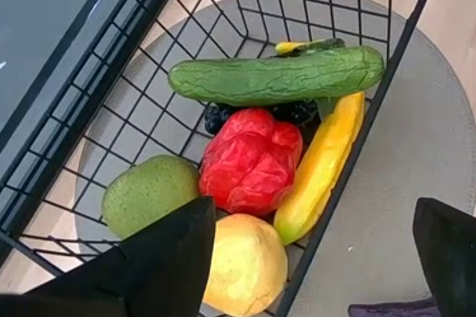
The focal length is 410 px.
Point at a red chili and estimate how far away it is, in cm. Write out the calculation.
Position in the image: (251, 158)
Opposite edges: (225, 209), (274, 118)
Apparent size = sqrt((274 - 225)^2 + (209 - 118)^2) = 103 px
Actual size: about 7.4 cm
Distance = focal length * actual size / apparent size = 410 * 7.4 / 103 = 29.5 cm
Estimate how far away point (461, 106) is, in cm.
34.8
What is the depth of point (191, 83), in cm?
30.3
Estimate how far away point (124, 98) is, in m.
0.453
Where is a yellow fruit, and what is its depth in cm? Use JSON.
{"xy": [248, 265], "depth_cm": 26.3}
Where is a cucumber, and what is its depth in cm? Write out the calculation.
Position in the image: (336, 71)
Opposite edges: (275, 58), (278, 101)
Apparent size = sqrt((278 - 275)^2 + (101 - 58)^2) = 43 px
Actual size: about 2.9 cm
Distance = focal length * actual size / apparent size = 410 * 2.9 / 43 = 27.7 cm
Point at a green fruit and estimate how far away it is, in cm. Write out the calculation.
Position in the image: (154, 186)
Opposite edges: (103, 218), (193, 165)
Apparent size = sqrt((193 - 103)^2 + (218 - 165)^2) = 104 px
Actual size: about 8.0 cm
Distance = focal length * actual size / apparent size = 410 * 8.0 / 104 = 31.5 cm
